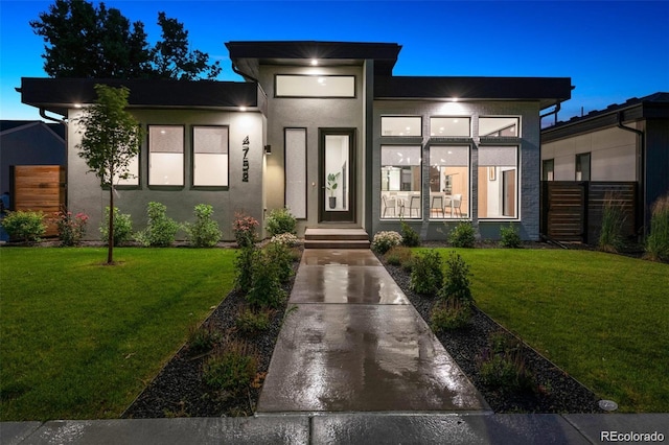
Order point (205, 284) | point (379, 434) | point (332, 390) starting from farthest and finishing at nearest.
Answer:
point (205, 284) → point (332, 390) → point (379, 434)

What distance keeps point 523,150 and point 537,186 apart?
1.07 meters

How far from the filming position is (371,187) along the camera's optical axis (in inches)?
451

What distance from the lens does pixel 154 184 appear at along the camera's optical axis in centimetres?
1125

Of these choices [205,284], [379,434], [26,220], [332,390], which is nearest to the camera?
[379,434]

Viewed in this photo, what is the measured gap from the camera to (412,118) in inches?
468

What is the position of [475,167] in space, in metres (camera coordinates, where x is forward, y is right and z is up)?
(11.85, 3.90, 1.52)

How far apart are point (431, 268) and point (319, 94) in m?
7.55

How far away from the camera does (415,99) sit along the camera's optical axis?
38.2ft

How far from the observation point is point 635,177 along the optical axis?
12367 millimetres

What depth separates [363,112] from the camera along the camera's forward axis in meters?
11.8

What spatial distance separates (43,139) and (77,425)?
92.7ft

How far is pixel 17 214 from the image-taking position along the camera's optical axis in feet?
34.8

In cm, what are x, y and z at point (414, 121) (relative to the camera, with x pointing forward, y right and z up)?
(1190, 223, 281)

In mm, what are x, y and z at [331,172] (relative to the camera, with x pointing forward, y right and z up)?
(12258, -75, 1426)

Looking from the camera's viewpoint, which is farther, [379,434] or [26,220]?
[26,220]

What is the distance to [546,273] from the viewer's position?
753cm

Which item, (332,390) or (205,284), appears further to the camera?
(205,284)

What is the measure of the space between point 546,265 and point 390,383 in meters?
6.42

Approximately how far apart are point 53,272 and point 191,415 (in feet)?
19.5

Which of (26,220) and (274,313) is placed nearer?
(274,313)

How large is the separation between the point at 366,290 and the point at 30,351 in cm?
383

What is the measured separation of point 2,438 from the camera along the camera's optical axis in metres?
2.38
